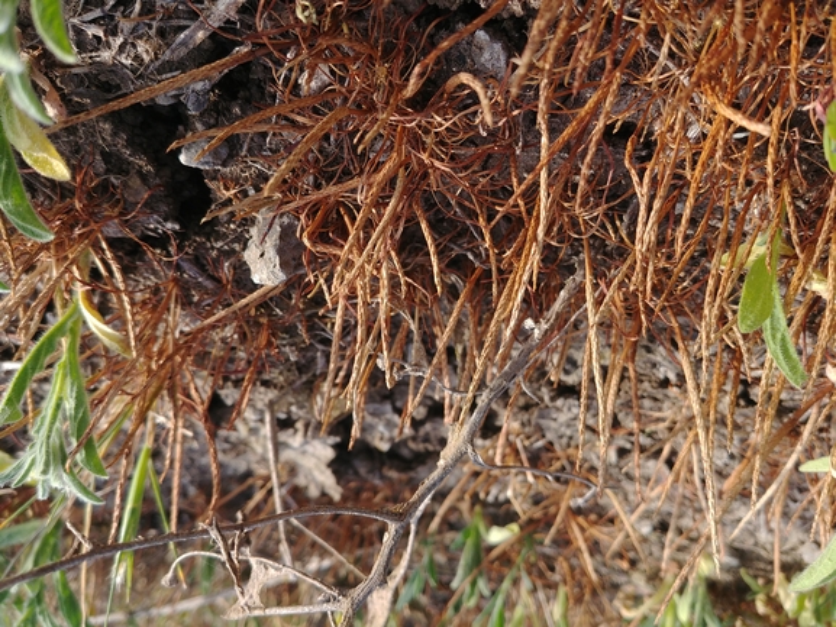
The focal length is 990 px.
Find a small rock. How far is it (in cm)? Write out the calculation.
Location: (274, 248)
Opposite edges: (270, 284), (274, 212)
Apparent span = √((274 - 270)² + (284 - 212)²) = 72 px
Real span ≈ 1.3 cm
Distance = focal length · real span / apparent span = 990 · 1.3 / 72 = 17.9 cm
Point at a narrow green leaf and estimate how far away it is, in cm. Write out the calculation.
Location: (80, 404)
Opposite edges: (73, 325), (90, 471)
Apparent span = √((90 - 73)² + (471 - 325)²) = 147 px
Real span ≈ 2.7 cm
Distance = focal length · real span / apparent span = 990 · 2.7 / 147 = 18.2 cm
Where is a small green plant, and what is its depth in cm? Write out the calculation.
Location: (770, 310)
Opposite edges: (757, 243), (797, 387)
Apparent span = √((797 - 757)² + (387 - 243)²) = 149 px
Real span ≈ 2.3 cm
Distance = focal length · real span / apparent span = 990 · 2.3 / 149 = 15.3 cm
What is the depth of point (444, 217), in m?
0.183
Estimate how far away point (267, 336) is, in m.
0.207
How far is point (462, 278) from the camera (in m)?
0.191
